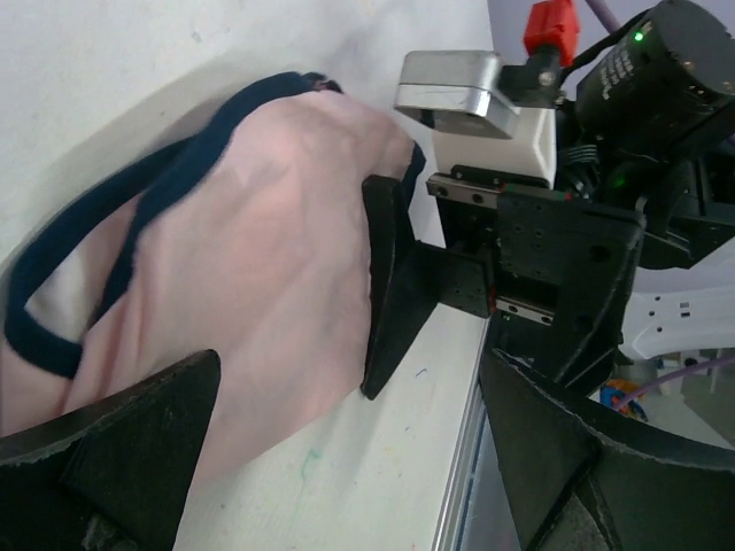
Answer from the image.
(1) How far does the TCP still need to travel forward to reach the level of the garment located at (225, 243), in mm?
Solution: 32 millimeters along the approach axis.
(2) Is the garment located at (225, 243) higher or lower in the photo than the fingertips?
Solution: In the photo, the garment located at (225, 243) appears higher than the fingertips.
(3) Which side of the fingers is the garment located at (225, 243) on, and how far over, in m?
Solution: Probably 0.043 meters to the left.
